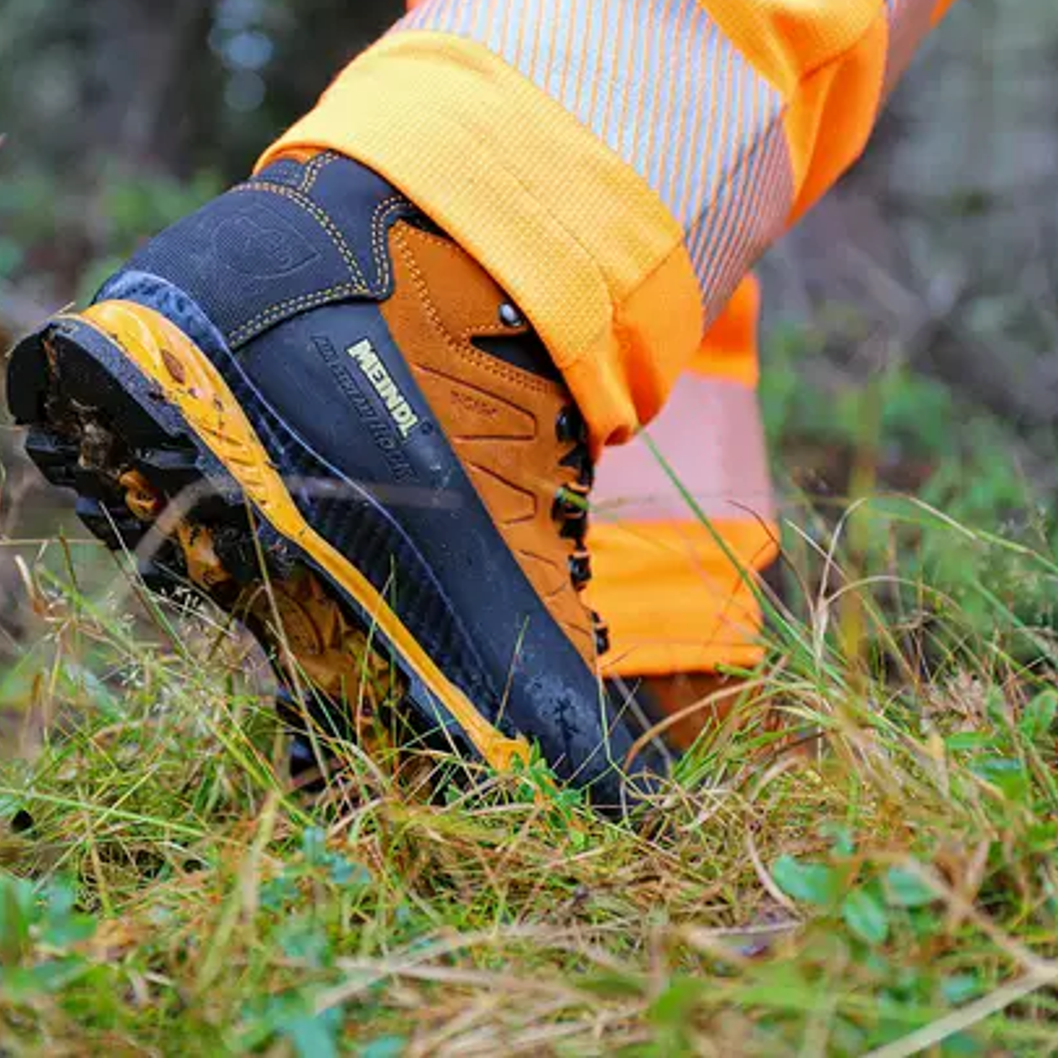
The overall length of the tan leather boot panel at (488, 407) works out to 193 mm.
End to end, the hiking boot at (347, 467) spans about 292 mm.
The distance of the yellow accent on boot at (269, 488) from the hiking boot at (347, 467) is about 38 mm.
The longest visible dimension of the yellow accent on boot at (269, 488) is 234 mm.
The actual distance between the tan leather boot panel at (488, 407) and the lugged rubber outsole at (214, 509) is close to 128 mm.
